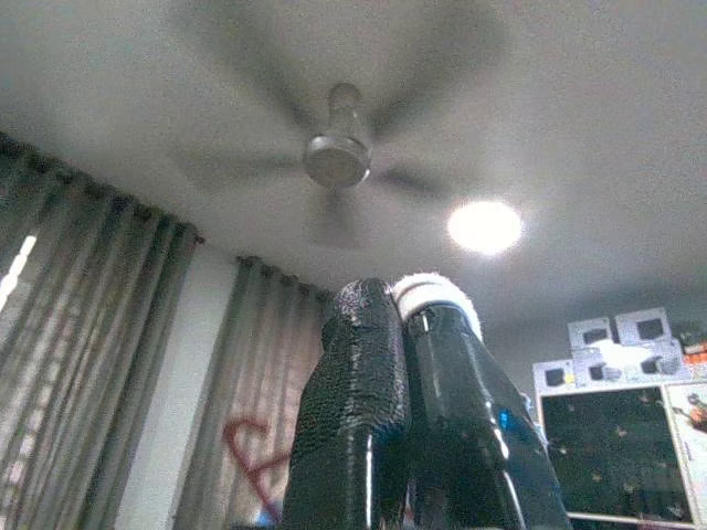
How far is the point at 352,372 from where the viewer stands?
0.211 feet

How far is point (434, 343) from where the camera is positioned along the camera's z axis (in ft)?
0.24

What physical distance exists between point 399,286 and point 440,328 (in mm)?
21

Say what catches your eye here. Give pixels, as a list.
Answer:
- ceiling fan (336, 155)

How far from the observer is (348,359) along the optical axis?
0.218ft

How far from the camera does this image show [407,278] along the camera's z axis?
96mm

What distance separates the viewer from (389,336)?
0.238 ft

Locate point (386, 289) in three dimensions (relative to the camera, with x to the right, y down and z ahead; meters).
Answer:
(0.006, 0.004, 0.091)

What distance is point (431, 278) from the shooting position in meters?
0.09

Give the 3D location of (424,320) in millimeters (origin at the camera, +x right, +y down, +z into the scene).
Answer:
(12, 9, 80)

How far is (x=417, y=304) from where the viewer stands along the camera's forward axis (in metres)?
0.09

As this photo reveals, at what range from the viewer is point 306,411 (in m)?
0.06
